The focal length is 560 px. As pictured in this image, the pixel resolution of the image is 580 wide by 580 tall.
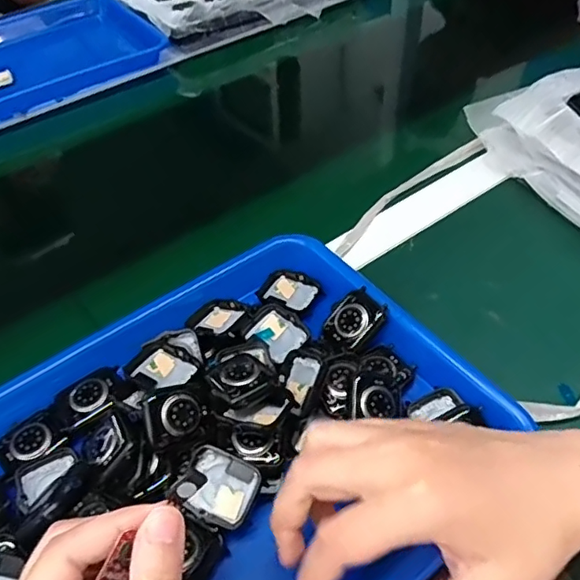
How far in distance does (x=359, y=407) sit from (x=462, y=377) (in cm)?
7.1

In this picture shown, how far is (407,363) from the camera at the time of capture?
0.376 metres

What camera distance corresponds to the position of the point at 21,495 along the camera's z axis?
32.0 cm

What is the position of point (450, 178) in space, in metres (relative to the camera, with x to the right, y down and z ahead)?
(0.164, -0.114, 0.570)

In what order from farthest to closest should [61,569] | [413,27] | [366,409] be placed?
[413,27] → [366,409] → [61,569]

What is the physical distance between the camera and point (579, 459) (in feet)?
0.802

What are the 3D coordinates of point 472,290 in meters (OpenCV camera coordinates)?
(0.146, 0.000, 0.446)

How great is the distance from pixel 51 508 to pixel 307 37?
72.5 centimetres

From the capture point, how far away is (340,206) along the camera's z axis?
1146mm

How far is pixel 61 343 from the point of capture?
1131mm

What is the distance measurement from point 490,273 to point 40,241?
3.063 feet

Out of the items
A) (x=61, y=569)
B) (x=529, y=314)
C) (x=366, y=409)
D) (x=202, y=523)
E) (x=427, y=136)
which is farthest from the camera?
(x=427, y=136)

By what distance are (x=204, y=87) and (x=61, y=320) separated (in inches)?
23.40

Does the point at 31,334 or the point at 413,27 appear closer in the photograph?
the point at 413,27

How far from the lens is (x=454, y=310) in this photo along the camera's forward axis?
0.435m

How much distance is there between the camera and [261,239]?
1183mm

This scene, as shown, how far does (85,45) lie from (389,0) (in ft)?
1.599

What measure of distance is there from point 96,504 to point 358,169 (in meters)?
0.903

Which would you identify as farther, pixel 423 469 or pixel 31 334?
pixel 31 334

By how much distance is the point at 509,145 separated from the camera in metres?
0.520

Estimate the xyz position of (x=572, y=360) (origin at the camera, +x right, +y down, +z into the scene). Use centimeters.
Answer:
(19.7, 4.9, 38.9)

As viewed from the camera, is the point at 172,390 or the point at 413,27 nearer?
the point at 172,390

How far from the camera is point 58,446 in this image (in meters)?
0.340
